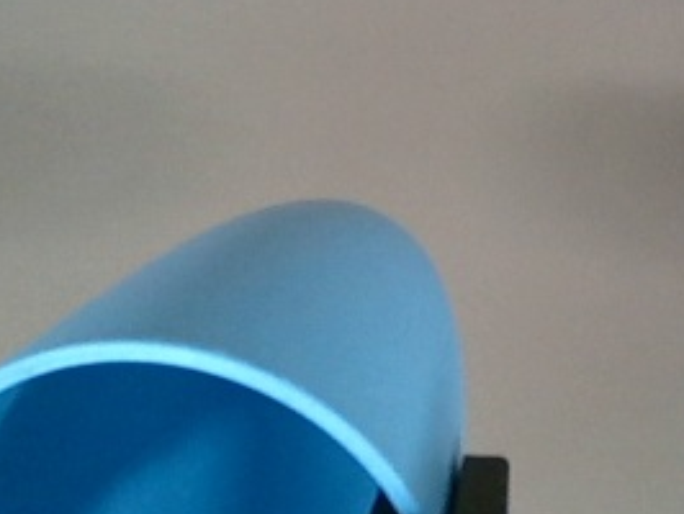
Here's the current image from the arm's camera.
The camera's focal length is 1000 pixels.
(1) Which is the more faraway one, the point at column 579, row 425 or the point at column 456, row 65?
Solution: the point at column 579, row 425
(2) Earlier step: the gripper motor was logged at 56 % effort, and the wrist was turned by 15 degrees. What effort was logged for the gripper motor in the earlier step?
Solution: 56 %
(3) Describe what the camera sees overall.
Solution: A smooth, rounded blue object with an open, hollow end, like a cup, fills the lower left of the view. A small black piece shows beside it at the bottom edge. The rest is a plain, slightly shadowed beige-grey background.
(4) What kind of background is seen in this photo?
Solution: A plain beige-grey surface
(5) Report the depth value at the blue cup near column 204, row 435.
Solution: 8.8 inches
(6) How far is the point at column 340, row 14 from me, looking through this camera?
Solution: 16.4 inches
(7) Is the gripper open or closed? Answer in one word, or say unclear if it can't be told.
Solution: Unclear
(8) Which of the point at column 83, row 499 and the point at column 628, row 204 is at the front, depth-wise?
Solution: the point at column 83, row 499
